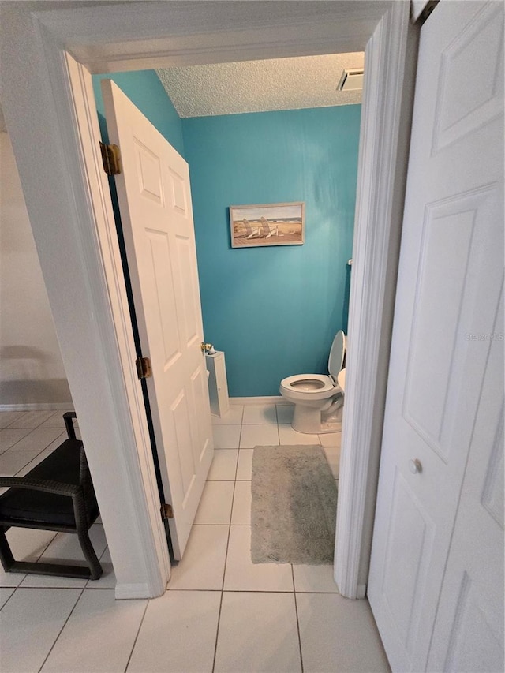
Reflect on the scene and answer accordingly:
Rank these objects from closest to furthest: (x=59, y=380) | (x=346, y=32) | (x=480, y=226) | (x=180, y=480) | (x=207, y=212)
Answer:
(x=480, y=226), (x=346, y=32), (x=180, y=480), (x=207, y=212), (x=59, y=380)

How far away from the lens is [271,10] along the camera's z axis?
668 mm

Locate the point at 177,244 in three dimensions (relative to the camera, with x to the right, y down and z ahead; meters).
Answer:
(-0.39, -0.48, 1.39)

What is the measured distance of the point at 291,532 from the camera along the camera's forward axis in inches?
57.5

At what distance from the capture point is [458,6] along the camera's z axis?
55cm

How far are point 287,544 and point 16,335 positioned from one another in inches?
118

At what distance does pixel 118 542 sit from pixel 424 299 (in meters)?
1.48

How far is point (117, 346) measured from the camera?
0.90m

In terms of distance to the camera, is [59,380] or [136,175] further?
[59,380]

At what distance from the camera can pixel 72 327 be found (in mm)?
885

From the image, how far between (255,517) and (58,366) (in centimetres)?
245

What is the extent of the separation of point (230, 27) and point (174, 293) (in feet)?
3.08

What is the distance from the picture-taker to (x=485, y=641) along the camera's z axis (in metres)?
0.53

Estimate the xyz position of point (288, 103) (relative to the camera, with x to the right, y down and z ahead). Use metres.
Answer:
(0.28, -1.79, 2.04)

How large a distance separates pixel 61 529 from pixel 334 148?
3008 millimetres

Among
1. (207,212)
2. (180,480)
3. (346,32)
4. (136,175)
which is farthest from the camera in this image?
(207,212)

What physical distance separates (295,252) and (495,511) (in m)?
2.18

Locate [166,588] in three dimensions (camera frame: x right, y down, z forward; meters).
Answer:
(-0.40, 1.17, 1.23)

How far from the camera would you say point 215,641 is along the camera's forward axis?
3.41 feet

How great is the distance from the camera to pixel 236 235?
2.37 m

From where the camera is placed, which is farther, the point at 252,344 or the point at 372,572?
the point at 252,344

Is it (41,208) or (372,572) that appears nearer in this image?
(41,208)

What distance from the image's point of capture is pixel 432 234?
2.17 feet
